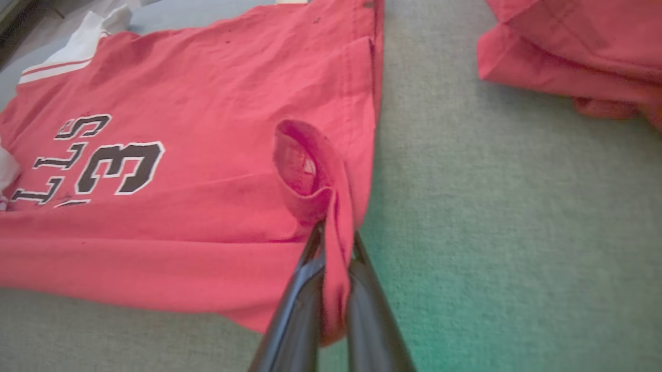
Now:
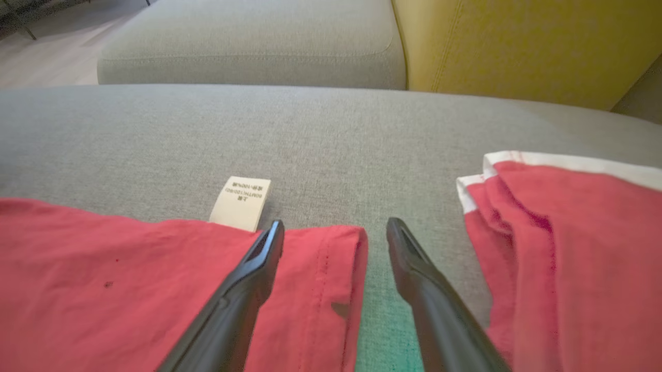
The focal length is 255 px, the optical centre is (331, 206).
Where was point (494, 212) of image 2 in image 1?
out of view
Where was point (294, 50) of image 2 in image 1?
out of view
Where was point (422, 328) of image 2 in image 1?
on the gripper
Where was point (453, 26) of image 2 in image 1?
out of view
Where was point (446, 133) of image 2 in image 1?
out of view
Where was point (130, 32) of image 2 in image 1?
out of view
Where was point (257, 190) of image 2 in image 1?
out of view
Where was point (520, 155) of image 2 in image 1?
out of view
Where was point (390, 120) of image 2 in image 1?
out of view
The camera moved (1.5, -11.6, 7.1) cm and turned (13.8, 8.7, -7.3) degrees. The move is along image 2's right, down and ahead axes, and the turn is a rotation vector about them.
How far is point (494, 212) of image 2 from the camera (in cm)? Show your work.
Same point in image 1: out of view, so can't triangulate
Depth ≈ 12.5 cm
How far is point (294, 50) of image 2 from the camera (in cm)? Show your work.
Same point in image 1: out of view, so can't triangulate
Depth ≈ 39.5 cm
